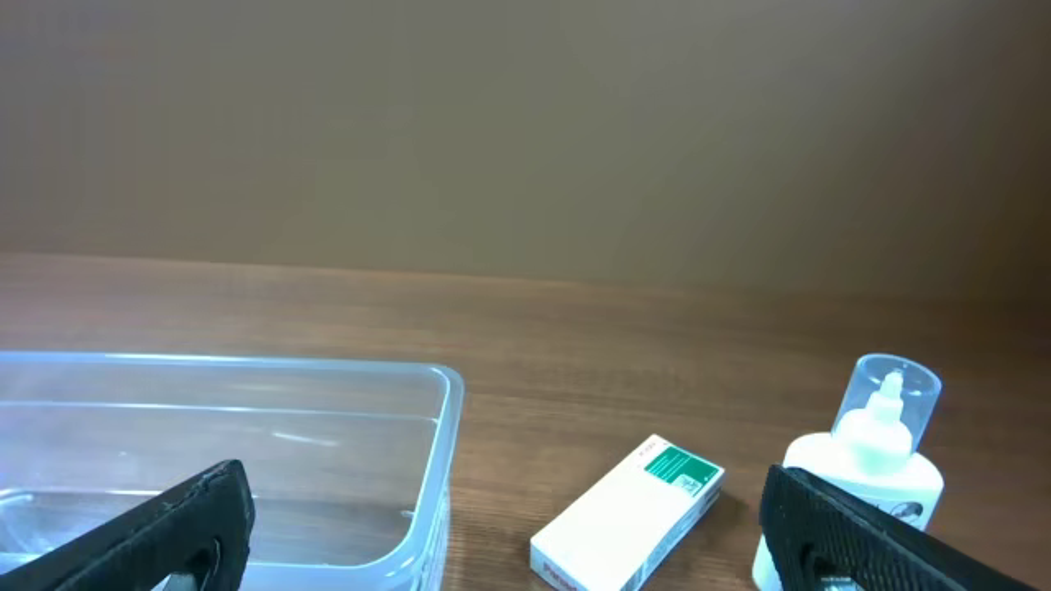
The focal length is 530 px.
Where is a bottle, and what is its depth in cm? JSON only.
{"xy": [862, 457], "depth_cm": 22.3}
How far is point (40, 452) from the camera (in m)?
0.33
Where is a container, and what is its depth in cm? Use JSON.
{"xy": [119, 421], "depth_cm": 32.1}
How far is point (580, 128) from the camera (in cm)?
56.1
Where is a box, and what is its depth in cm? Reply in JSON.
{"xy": [600, 549], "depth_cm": 27.2}
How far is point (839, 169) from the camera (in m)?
0.55
